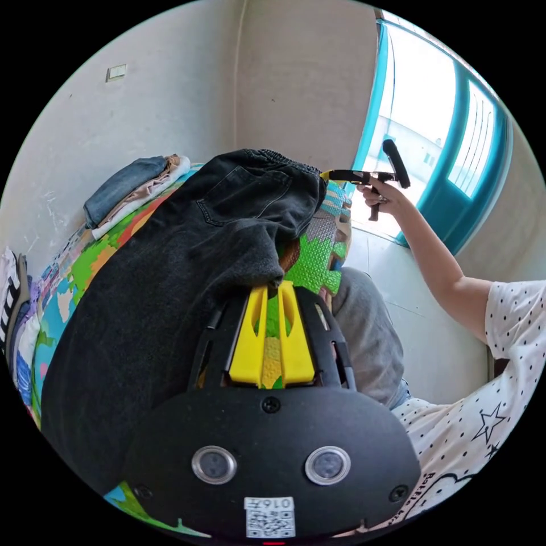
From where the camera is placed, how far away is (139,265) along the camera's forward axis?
26.0 cm

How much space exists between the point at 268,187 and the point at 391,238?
7.403 feet

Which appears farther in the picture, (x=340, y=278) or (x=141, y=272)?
(x=340, y=278)

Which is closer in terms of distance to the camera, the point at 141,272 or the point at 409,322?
the point at 141,272

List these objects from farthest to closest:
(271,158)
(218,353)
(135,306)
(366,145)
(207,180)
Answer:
(366,145) → (271,158) → (207,180) → (135,306) → (218,353)

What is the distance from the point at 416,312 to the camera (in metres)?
1.224

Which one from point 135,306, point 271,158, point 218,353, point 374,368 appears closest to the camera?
point 218,353

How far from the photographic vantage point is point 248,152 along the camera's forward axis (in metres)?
0.414

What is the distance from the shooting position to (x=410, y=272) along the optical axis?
1.548 meters

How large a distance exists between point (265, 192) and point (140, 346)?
0.417 metres

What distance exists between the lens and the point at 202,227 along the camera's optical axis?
30.9 centimetres

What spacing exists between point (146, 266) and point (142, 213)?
0.382 m

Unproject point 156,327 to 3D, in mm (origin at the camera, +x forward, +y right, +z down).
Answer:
(194, -178, 74)

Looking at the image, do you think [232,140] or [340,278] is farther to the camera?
[232,140]

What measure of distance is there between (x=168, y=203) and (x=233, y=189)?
17.9 cm

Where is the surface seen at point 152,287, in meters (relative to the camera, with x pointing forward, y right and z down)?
(0.228, -0.212, 0.016)

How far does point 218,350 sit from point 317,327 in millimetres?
52

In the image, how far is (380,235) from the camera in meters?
1.873

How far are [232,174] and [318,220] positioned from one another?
10.94 inches

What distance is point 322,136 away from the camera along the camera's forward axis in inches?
44.29

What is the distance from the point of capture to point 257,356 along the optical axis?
0.225 ft

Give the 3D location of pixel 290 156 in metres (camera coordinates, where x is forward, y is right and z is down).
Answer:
(1.359, 0.155, -1.250)

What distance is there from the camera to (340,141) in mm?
1112
